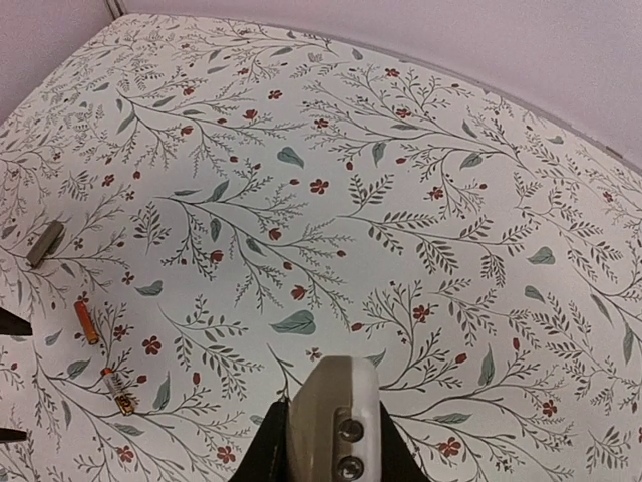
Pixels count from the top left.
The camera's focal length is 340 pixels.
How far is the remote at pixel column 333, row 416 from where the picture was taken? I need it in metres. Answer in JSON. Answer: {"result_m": 0.065}
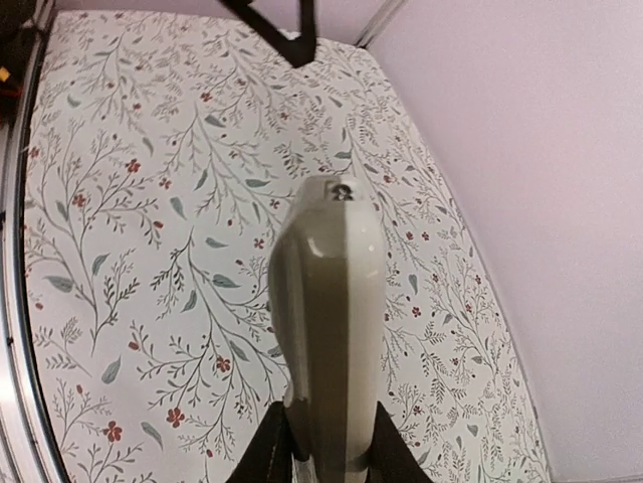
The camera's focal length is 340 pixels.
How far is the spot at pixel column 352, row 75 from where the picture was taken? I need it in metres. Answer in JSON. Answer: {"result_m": 0.671}
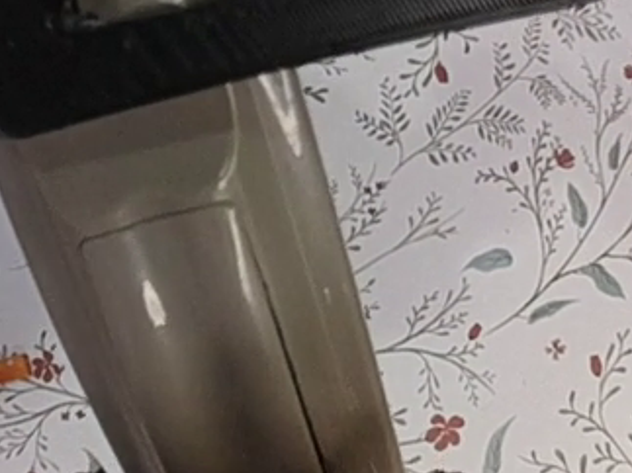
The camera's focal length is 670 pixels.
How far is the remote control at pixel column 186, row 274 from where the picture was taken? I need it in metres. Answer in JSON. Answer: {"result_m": 0.092}
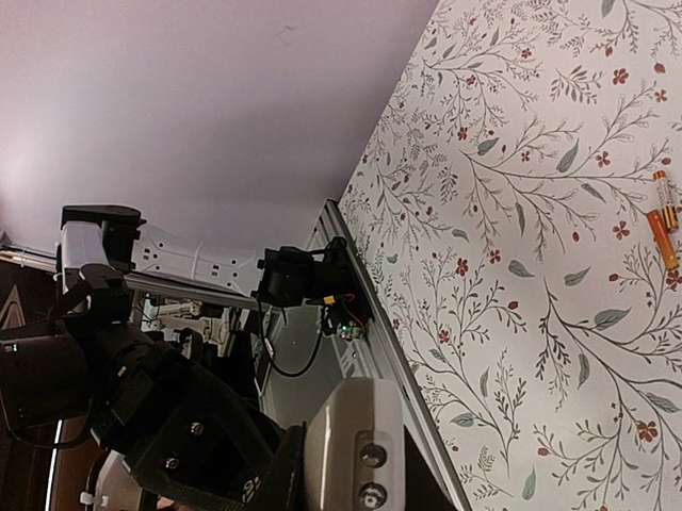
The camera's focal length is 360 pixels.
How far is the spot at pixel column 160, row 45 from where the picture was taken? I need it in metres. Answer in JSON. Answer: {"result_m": 0.486}
